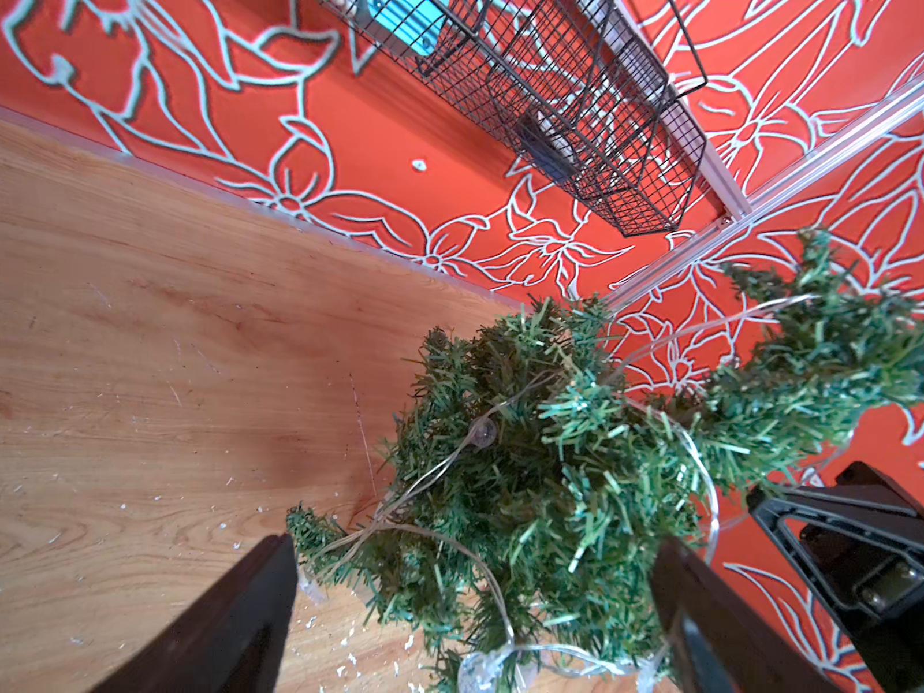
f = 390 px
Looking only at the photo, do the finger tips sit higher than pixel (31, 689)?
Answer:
yes
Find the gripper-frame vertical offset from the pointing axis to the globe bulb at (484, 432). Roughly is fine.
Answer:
down 5 cm
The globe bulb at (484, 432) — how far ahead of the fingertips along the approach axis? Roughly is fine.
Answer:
10 cm
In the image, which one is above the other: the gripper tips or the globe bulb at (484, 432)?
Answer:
the globe bulb at (484, 432)
